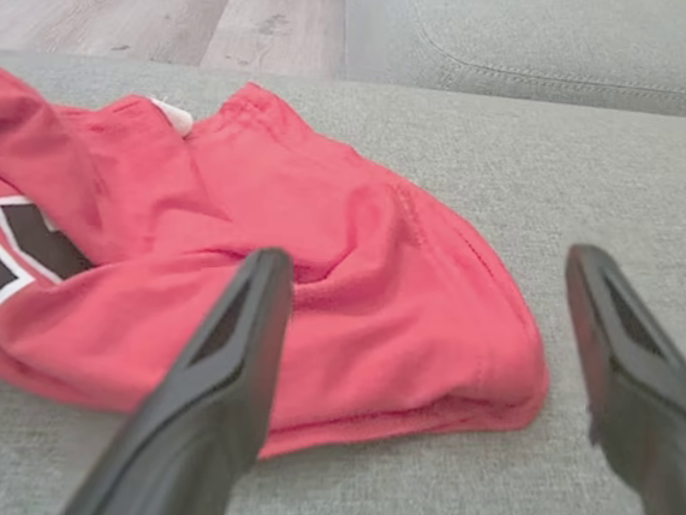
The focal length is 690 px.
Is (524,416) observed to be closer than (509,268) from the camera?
Yes

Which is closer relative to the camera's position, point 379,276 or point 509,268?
point 379,276

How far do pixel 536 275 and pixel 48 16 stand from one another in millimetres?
1430

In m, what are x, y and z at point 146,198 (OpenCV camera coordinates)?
(-0.065, -0.020, 0.241)

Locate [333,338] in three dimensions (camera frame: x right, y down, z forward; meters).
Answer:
(-0.002, 0.021, 0.184)

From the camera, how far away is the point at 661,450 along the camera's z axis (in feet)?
0.237

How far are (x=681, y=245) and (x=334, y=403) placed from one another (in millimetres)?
168

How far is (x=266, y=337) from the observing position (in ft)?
0.301

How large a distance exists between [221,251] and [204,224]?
2.7cm

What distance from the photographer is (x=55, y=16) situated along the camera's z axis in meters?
1.421

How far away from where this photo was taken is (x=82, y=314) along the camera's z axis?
0.179 m

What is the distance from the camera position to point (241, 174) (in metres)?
0.277

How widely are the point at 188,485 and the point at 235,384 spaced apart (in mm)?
13

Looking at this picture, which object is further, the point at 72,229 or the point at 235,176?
the point at 235,176

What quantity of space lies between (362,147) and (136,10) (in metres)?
1.341

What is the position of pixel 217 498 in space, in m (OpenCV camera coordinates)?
(-0.014, 0.027, 0.080)

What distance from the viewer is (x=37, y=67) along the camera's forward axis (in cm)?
37.1

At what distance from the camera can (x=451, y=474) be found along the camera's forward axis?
0.177m

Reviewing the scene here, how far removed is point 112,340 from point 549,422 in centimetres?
11.7

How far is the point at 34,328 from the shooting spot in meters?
0.174

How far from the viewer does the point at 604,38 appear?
0.580 m

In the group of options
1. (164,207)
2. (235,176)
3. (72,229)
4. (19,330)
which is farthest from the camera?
(235,176)

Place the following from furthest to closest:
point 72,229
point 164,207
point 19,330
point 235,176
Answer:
point 235,176, point 164,207, point 72,229, point 19,330
